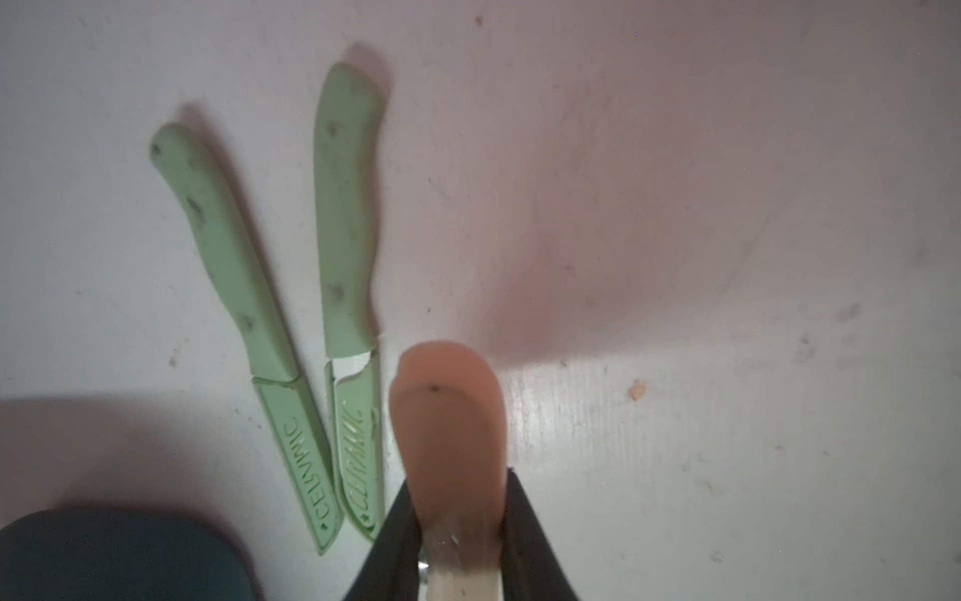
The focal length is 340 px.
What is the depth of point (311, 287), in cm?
12.8
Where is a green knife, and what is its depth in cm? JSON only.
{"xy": [185, 164], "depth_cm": 11.1}
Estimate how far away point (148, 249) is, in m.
0.136
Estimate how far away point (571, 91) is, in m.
0.100
